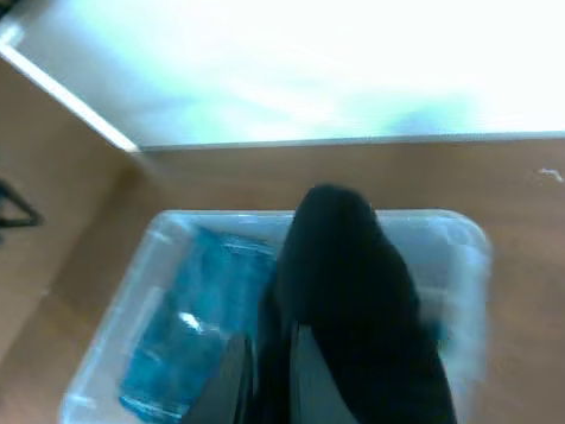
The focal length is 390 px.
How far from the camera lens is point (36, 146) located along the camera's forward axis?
866 millimetres

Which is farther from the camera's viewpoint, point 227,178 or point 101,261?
point 101,261

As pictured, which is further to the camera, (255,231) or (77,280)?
(77,280)

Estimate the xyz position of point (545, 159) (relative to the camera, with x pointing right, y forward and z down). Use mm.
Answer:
(273, 419, -55)

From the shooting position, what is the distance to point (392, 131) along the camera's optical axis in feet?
1.77

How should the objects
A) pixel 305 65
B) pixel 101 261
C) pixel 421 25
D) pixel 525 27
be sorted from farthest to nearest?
1. pixel 101 261
2. pixel 305 65
3. pixel 421 25
4. pixel 525 27

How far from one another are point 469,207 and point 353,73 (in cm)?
20.5

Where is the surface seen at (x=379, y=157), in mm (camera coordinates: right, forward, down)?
(132, 542, -75)

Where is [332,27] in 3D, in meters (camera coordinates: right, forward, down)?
(0.055, 0.426, -0.202)

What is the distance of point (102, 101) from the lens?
2.831 ft

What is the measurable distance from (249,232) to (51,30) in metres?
0.58

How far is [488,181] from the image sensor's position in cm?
44.0

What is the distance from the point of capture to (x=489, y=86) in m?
0.42

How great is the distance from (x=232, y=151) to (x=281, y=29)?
1.071 feet

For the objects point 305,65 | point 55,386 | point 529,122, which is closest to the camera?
point 529,122

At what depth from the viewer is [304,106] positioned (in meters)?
0.57

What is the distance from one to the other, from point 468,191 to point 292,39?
0.885ft

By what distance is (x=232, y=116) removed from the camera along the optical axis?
68.0 centimetres

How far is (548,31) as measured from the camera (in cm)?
34.4

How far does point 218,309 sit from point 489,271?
0.903 feet

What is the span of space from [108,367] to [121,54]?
50.8cm

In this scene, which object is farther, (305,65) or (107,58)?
(107,58)

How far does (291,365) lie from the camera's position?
73 millimetres
